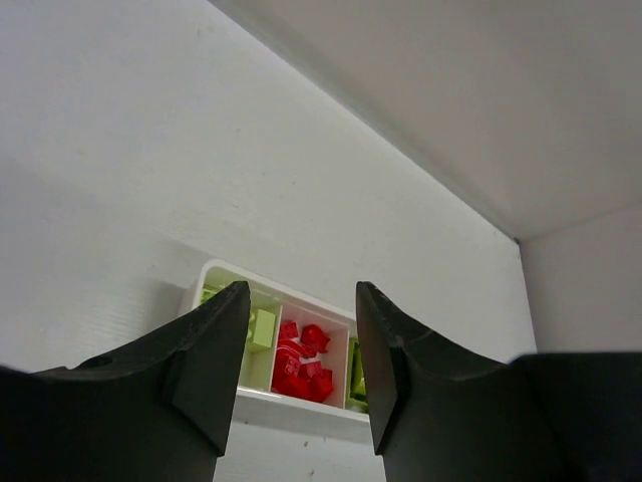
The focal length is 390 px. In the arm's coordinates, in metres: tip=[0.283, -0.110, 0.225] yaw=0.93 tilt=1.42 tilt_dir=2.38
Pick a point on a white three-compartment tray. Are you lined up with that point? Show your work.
White three-compartment tray: at (282, 301)
Spot straight below the gripper: (134, 372)
Gap right in the picture ≈ 0.104 m
Gap up in the picture ≈ 0.070 m
Picture right, in the arm's axes = (cos(yaw), sin(yaw)) = (cos(0.93), sin(0.93)) = (0.598, 0.802)
Picture up, in the arm's axes = (-sin(yaw), cos(yaw)) = (-0.802, 0.598)
Move = gap right × picture right + gap up × picture up = 0.104 × (0.598, 0.802) + 0.070 × (-0.802, 0.598) = (0.006, 0.125) m
Target = tip + move = (0.283, -0.110) + (0.006, 0.125) = (0.289, 0.015) m
Length of the move = √(0.006² + 0.125²) = 0.125 m
Lined up (within 0.02 m)? 0.125 ≥ 0.02, so no
